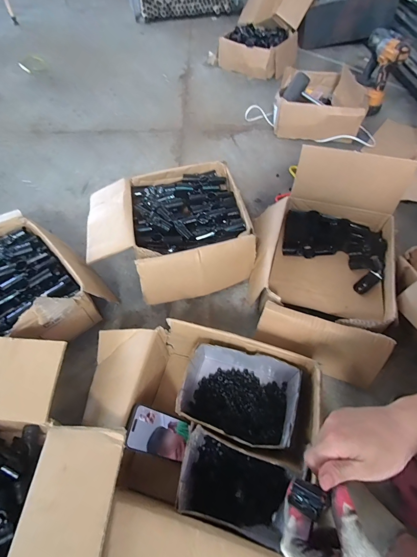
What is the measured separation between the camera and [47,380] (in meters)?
0.52

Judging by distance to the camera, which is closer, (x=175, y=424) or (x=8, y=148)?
(x=175, y=424)

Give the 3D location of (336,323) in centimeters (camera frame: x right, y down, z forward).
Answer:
(26.1, 9.2, 60.0)

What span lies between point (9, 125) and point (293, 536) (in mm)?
1689

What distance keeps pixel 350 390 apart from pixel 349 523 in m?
0.35

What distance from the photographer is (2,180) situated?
1081 mm

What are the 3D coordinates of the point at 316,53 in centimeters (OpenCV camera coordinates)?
(63.3, -131.8, 172.9)

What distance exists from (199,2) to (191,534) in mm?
2863

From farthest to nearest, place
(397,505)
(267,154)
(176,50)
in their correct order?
(176,50)
(267,154)
(397,505)

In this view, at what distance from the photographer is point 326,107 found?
1.08m

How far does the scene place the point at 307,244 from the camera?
77.0 centimetres

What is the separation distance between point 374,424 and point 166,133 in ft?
4.16

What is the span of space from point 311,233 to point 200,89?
1116mm

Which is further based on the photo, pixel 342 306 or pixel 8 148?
pixel 8 148

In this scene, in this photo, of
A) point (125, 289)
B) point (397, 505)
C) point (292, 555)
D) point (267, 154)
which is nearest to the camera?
point (292, 555)

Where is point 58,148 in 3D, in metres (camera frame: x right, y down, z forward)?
(-0.617, -0.534, 1.216)

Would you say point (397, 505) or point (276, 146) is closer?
point (397, 505)

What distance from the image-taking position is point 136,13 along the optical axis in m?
2.07

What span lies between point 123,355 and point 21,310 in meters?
0.26

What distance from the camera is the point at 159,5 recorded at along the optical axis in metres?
2.02

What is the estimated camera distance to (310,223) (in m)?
0.79

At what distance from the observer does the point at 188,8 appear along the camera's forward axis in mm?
2102

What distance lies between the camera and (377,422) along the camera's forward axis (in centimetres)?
36.0
